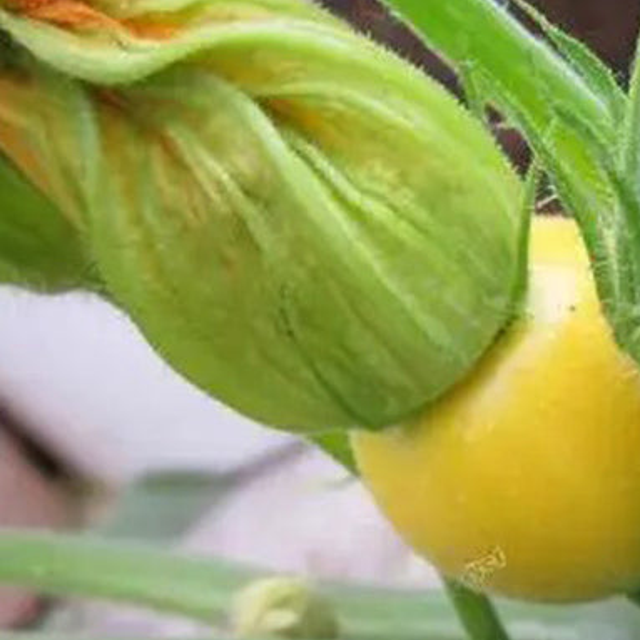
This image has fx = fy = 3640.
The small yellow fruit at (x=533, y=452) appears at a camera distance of 0.468 metres.
